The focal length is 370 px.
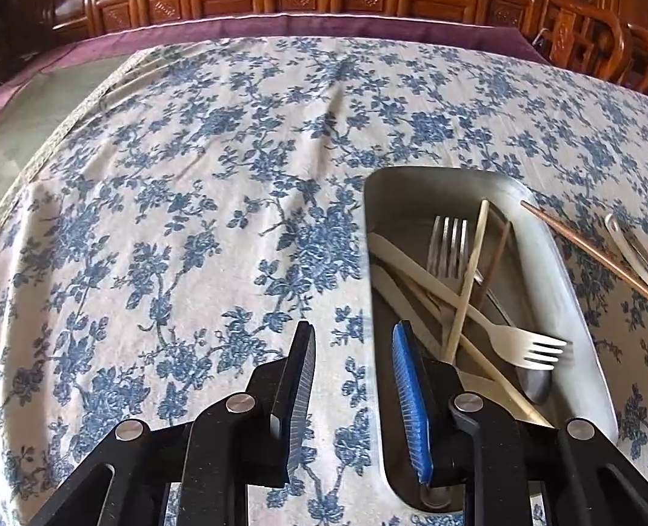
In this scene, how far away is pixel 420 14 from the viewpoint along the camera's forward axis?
3.269 feet

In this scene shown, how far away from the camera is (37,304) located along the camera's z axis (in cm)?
23.7

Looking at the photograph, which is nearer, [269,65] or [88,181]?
[88,181]

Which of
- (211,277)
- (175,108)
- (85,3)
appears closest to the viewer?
(211,277)

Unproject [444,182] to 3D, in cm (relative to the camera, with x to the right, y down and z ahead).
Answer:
(8.5, -5.7, 25.1)

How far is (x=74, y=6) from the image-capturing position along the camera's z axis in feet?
3.201

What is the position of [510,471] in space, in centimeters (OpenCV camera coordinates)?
(3.4, 4.0, 5.6)

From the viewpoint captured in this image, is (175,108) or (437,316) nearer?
(437,316)

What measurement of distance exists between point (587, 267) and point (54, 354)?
16.65 inches

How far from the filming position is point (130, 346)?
0.730ft

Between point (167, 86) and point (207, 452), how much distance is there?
0.516 m

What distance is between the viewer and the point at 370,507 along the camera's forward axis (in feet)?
0.544

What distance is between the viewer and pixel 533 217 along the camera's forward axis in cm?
22.7

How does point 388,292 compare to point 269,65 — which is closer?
point 388,292

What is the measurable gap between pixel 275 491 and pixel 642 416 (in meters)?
0.249

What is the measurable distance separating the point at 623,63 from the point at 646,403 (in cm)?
78.2

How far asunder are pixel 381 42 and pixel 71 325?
58.1 cm

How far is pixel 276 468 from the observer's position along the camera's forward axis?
70 mm

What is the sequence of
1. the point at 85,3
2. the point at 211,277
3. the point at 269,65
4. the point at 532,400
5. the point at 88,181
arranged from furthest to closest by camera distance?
the point at 85,3, the point at 269,65, the point at 88,181, the point at 211,277, the point at 532,400

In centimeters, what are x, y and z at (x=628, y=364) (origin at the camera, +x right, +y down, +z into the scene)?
(22.2, 8.1, 20.1)

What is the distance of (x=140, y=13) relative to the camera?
1019mm

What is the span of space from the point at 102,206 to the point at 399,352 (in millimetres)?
310

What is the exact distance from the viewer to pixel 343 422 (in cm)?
19.7
